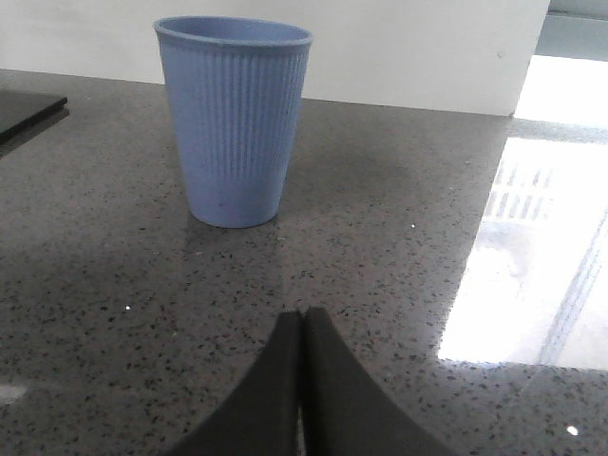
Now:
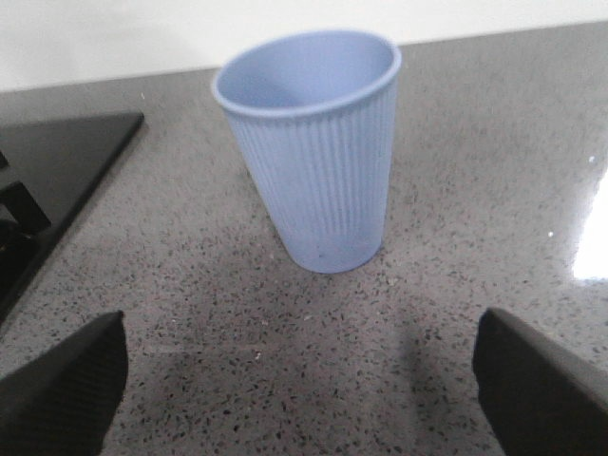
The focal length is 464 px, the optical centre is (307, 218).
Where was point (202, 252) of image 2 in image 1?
[104, 200]
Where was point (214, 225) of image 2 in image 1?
[121, 183]
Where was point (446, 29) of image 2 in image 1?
[355, 96]
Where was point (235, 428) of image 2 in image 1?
[110, 319]
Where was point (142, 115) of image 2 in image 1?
[64, 99]
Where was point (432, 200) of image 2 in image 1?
[324, 194]
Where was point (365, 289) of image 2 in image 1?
[255, 241]
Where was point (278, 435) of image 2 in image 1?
[152, 326]
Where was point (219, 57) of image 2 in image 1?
[153, 75]
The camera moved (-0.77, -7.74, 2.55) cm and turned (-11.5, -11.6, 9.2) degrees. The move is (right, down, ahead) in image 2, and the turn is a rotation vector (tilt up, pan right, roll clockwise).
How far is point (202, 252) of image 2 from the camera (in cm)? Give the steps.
In image 1: (104, 200)
Lens distortion: small
Corrected for the turn = (104, 200) rotated by (11.5, 11.6, -9.2) degrees = (197, 134)
Disparity in y = 134 - 252 = -118 px
Pixels from centre = 134 - 218 = -84 px
Depth = (focal length * move down - pixels from centre * move ahead) / disparity = (464 * (-7.74) - (-84) * 2.55) / (-118) = (-3591.36 - (-214.2)) / (-118) = -3377.16 / (-118) = 28.6 cm
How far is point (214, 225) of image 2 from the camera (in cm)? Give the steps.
In image 1: (121, 183)
Lens distortion: small
Corrected for the turn = (121, 183) rotated by (11.5, 11.6, -9.2) degrees = (209, 114)
Disparity in y = 114 - 225 = -111 px
Pixels from centre = 114 - 218 = -104 px
Depth = (focal length * move down - pixels from centre * move ahead) / disparity = (464 * (-7.74) - (-104) * 2.55) / (-111) = (-3591.36 - (-265.2)) / (-111) = -3326.16 / (-111) = 30.0 cm
